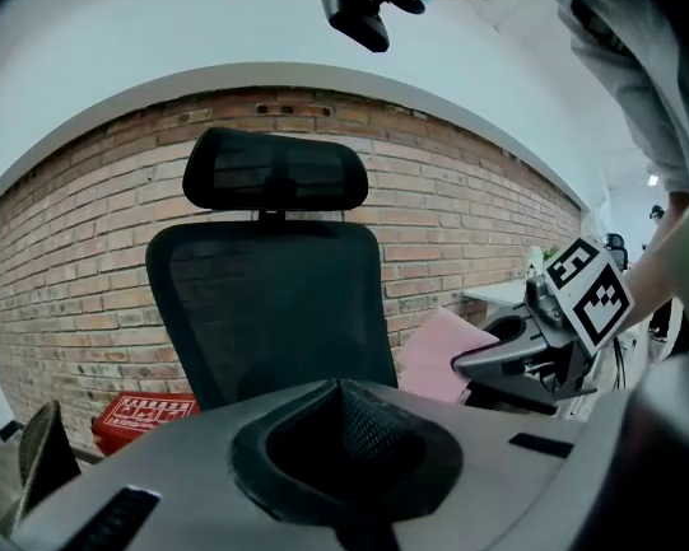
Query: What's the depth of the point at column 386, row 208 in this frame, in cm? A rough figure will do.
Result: 63 cm
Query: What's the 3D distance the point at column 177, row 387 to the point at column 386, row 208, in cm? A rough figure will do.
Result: 91 cm
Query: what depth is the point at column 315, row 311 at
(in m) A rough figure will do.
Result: 0.43 m
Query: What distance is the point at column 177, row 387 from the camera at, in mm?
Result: 432 mm
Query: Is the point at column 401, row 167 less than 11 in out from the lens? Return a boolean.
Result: False
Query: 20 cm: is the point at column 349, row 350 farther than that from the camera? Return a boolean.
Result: True
